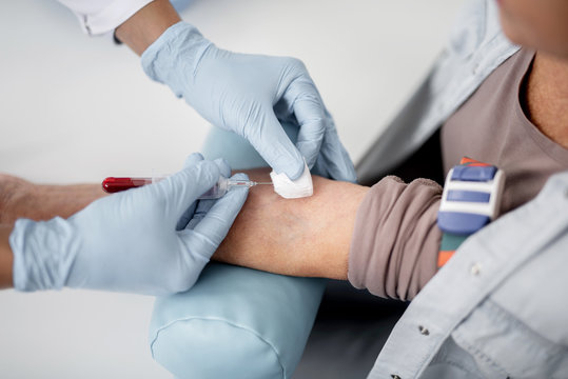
(1) How far into the scene is the blue latex glove at (130, 237), counting from the camera?
Solution: 52.2 cm.
(2) Depth to the spot at (286, 231), please.
Solution: 57.8 cm.
(3) Compare the grey t-shirt with the spot at (527, 227): which one is closer to the camera?
Solution: The spot at (527, 227).
(4) So which is further, the syringe or the spot at (468, 287)?
Solution: The syringe.
(5) Measure how far the beige sleeve at (395, 238) and the syringe at (208, 195) are from each other.
Solution: 17.6 cm.
(6) How far does the spot at (466, 280) sit from the grey t-shirt at (415, 203)?
Solution: 8.3 cm.
